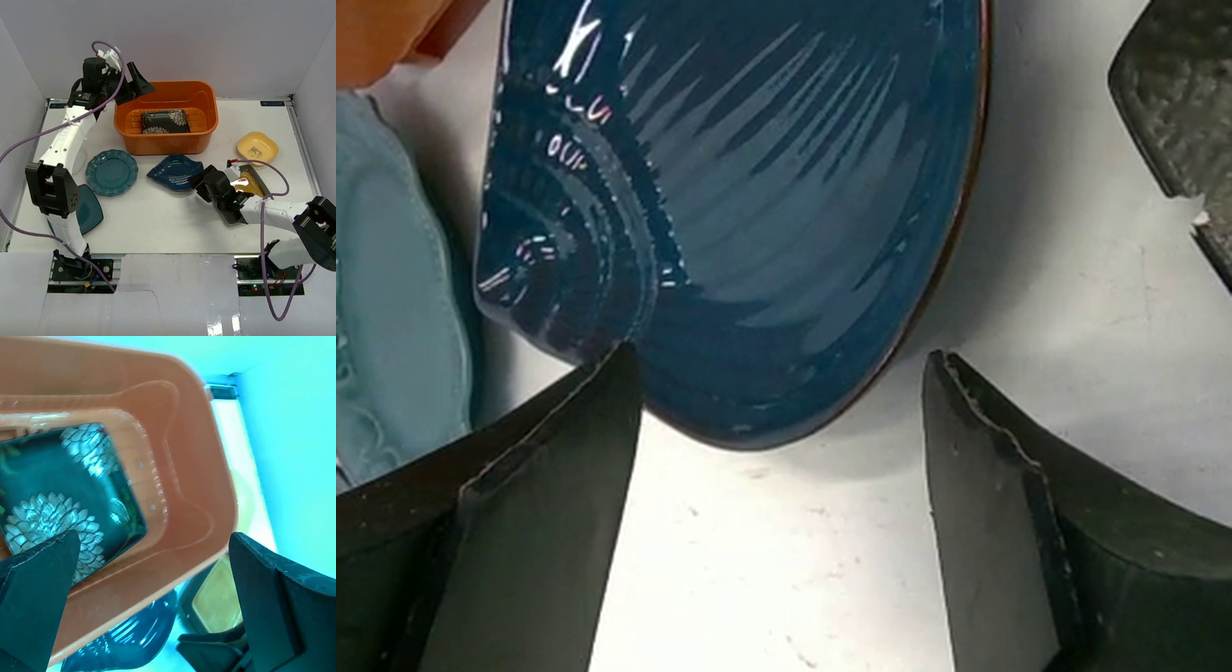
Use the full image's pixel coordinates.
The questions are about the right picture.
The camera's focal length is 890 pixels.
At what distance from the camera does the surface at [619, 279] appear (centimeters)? 25.4 cm
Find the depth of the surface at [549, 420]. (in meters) 0.112 m
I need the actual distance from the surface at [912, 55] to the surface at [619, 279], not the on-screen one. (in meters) 0.117 m
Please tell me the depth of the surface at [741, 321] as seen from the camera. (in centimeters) 22.2 cm
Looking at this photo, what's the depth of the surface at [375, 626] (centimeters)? 6.3 cm
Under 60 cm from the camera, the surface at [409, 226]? yes
